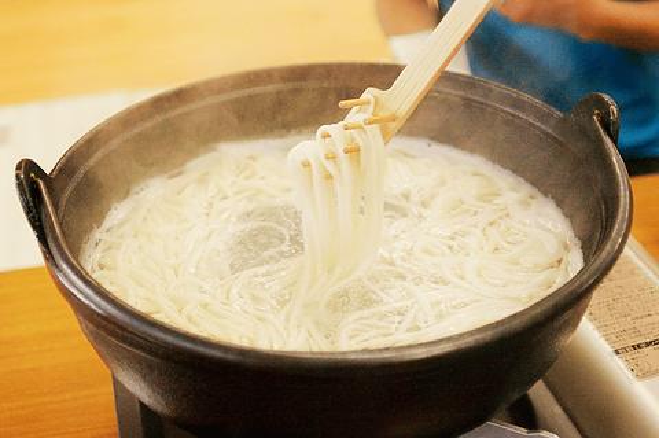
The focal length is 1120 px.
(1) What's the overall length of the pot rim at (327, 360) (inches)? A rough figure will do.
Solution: about 11 inches
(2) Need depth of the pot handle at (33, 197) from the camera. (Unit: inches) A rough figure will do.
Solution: about 25 inches
